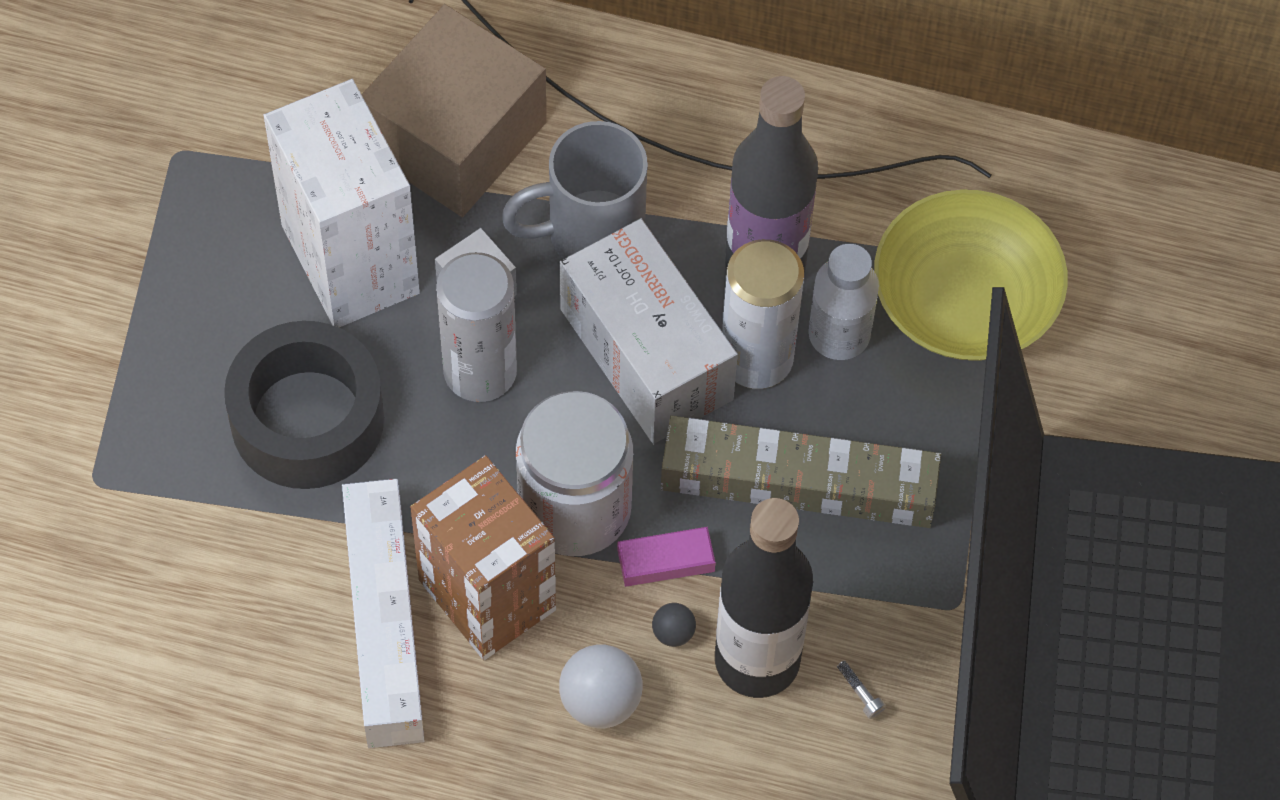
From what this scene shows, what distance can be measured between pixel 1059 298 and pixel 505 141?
0.42 m

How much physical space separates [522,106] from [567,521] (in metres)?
0.34

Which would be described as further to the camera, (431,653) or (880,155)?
(880,155)

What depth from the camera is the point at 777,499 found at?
2085 millimetres

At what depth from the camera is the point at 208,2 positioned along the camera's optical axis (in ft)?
8.26

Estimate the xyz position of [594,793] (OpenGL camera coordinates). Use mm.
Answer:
(-31, -267, -2239)

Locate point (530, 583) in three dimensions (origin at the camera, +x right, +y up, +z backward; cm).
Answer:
(-7.4, -12.4, -222.3)

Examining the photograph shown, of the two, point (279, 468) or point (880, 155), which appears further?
point (880, 155)

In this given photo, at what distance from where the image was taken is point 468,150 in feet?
7.79

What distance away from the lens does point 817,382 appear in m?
2.38

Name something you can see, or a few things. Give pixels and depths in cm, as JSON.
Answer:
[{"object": "bowl", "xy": [961, 267], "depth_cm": 242.0}, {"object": "box", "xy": [647, 329], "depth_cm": 231.5}]

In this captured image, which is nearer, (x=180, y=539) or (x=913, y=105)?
(x=180, y=539)

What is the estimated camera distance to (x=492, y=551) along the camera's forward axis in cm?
218.0

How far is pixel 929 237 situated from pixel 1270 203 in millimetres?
260

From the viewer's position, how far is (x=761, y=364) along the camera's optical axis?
2338mm

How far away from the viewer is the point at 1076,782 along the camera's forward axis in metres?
2.23

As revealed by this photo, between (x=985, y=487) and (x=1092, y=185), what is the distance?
0.43m

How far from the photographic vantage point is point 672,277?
7.656 ft
